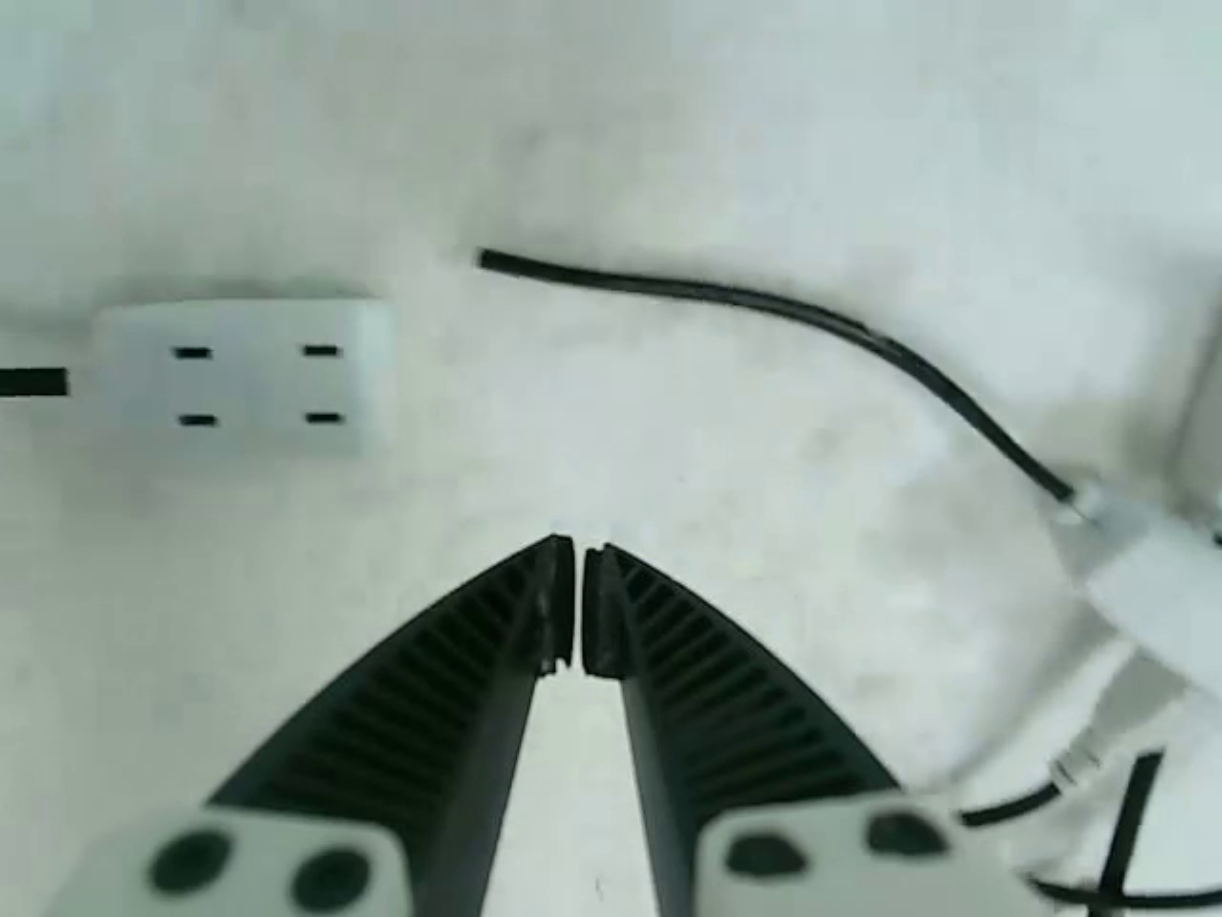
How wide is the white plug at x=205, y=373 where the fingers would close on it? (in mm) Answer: 32
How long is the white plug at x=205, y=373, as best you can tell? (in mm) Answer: 62
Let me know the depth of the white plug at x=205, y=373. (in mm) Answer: 182
